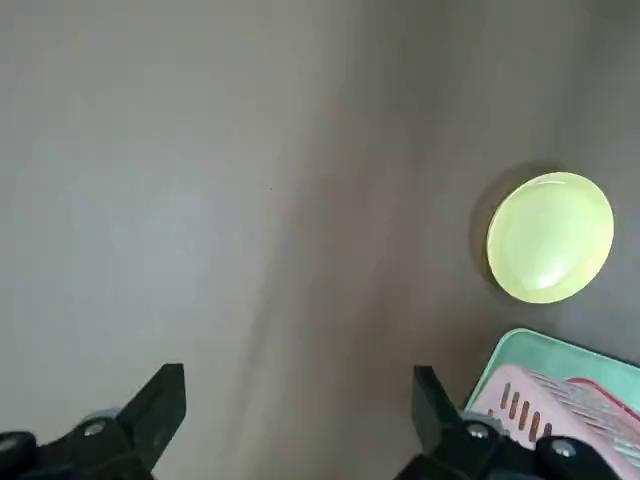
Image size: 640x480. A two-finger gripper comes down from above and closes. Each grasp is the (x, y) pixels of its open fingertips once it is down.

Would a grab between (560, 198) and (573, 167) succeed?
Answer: Yes

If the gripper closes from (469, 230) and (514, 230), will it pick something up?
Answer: Yes

